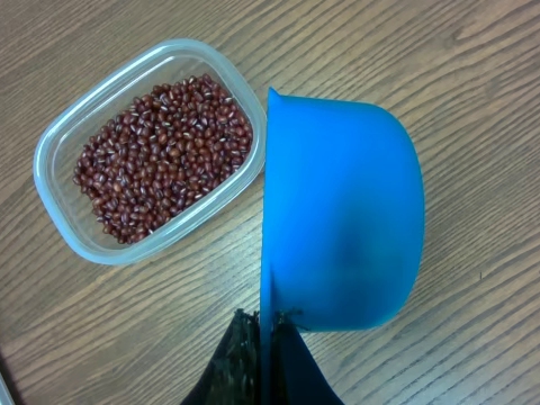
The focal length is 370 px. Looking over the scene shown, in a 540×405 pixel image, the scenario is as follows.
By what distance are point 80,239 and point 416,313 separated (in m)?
0.253

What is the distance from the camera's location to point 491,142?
0.935 ft

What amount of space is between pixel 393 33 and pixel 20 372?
43.6cm

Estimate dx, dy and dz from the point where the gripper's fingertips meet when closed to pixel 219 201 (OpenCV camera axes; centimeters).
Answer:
(-3.3, -3.5, 14.6)

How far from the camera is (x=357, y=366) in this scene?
286 mm

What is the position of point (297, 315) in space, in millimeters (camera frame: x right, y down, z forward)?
(7, 27, 87)

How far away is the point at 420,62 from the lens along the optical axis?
0.296 metres

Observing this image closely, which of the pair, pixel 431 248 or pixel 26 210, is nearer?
pixel 431 248

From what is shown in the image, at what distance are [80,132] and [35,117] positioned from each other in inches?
4.41

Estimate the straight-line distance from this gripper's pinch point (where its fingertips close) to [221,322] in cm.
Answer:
22.1

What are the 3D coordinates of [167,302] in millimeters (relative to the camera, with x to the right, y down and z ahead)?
(-87, 84, 310)

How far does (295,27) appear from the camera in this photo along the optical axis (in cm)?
31.2

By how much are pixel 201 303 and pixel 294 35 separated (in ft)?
0.790

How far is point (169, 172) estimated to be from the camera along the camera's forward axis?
0.264m

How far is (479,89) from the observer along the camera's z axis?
0.289 m

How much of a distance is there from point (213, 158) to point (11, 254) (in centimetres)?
22.0

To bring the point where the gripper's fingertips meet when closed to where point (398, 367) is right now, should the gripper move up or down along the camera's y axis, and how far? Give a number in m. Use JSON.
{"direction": "down", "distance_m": 0.094}

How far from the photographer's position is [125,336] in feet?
1.025

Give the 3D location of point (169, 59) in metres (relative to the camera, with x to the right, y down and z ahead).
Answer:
(-0.070, -0.100, 0.254)

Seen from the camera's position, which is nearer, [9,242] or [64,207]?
[64,207]

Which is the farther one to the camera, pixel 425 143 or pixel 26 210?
pixel 26 210

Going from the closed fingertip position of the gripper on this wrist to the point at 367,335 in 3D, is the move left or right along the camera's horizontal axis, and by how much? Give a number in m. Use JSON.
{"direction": "right", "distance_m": 0.077}

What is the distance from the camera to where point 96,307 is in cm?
31.7

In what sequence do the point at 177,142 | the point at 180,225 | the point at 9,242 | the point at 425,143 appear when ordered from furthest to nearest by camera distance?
the point at 9,242
the point at 425,143
the point at 177,142
the point at 180,225

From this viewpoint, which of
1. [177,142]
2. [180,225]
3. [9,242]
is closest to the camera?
[180,225]

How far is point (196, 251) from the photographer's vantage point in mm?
309

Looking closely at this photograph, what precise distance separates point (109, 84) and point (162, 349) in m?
0.214
